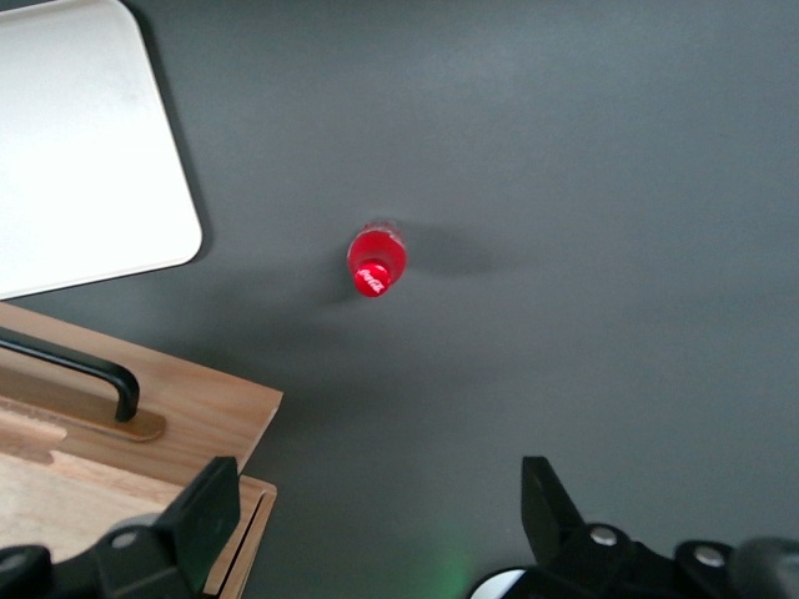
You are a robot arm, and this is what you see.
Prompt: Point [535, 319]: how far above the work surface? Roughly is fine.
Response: 0.00 m

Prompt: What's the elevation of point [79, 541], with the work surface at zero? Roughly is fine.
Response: 0.27 m

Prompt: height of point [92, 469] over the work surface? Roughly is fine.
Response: 0.31 m

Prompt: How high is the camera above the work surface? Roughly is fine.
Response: 0.53 m

